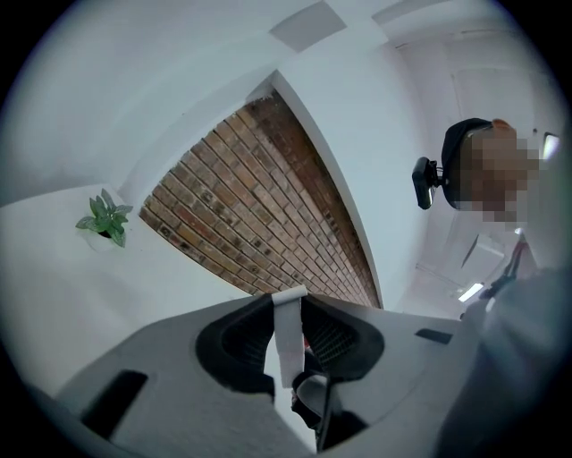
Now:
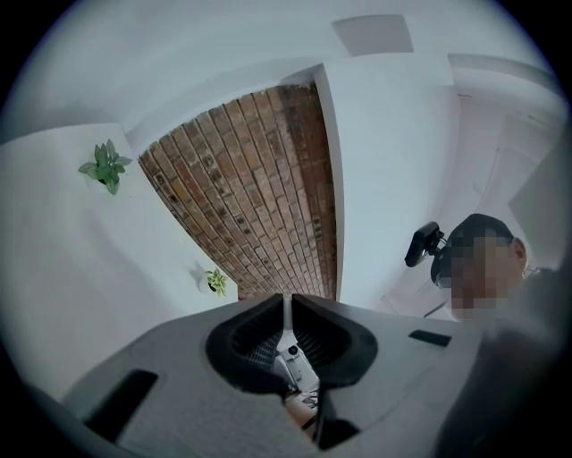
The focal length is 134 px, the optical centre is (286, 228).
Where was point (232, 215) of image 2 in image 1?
[248, 241]
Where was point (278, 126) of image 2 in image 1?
[259, 141]
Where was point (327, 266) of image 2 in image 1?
[355, 256]
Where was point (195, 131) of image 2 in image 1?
[185, 173]
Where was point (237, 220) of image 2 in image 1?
[254, 244]
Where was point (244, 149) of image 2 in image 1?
[237, 173]
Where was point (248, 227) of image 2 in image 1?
[267, 247]
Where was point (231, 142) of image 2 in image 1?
[222, 171]
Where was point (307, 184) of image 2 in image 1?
[307, 184]
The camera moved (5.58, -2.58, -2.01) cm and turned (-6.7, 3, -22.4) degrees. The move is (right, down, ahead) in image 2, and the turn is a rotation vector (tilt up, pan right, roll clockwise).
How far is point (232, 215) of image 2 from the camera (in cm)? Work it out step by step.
Same point in image 1: (248, 241)
Lens distortion: small
Corrected for the turn = (248, 241) rotated by (6.7, -3, 22.4) degrees = (241, 209)
Disparity in x = 241 − 232 = 9 px, too small to triangulate
Depth ≈ 64.5 cm
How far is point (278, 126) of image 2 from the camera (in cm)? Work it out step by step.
Same point in image 1: (259, 141)
Lens distortion: too large to triangulate
Depth ≈ 48.3 cm
